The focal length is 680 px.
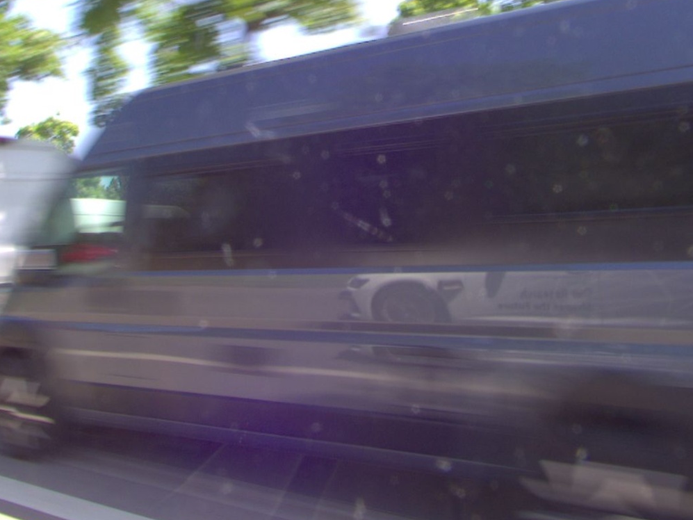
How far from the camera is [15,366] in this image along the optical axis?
4730 mm

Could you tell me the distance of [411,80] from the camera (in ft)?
10.7

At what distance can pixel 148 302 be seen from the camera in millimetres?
4246

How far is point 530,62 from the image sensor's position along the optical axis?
2.97 meters

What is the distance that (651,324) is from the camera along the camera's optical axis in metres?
2.74

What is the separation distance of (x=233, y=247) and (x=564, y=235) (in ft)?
5.98

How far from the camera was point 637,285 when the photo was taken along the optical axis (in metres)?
2.76

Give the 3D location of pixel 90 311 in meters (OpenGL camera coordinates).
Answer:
(-1.66, -0.32, -4.38)

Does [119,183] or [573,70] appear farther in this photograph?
[119,183]

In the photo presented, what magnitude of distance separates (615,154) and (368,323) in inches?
53.0

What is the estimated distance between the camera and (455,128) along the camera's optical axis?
3.12 metres

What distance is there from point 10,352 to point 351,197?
3370mm

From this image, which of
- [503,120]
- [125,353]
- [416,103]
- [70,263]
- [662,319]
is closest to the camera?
[662,319]

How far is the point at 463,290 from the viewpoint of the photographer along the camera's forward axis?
3106 mm

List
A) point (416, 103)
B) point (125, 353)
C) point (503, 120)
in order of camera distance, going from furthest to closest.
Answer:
point (125, 353) → point (416, 103) → point (503, 120)

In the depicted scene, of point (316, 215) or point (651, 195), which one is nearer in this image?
point (651, 195)

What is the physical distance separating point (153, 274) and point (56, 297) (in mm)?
937

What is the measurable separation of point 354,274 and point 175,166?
131 centimetres

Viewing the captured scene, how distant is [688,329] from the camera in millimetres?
2681

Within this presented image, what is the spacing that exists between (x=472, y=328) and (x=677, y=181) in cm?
103

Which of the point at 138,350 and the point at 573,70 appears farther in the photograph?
the point at 138,350

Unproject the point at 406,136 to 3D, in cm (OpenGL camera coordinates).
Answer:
(29, 57, -325)

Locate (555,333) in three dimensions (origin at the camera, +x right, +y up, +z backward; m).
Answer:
(0.88, -0.30, -2.91)
